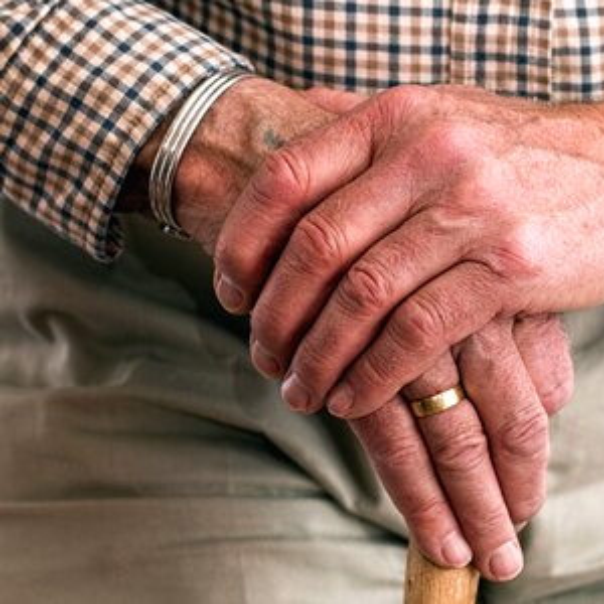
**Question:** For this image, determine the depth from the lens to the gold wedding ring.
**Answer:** Approx. 99.0 cm.

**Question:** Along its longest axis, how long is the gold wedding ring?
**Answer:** Approx. 2.1 cm.

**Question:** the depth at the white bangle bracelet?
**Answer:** Approx. 102.5 cm.

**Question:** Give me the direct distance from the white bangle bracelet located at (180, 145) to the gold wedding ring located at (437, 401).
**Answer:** Approx. 15.0 cm.

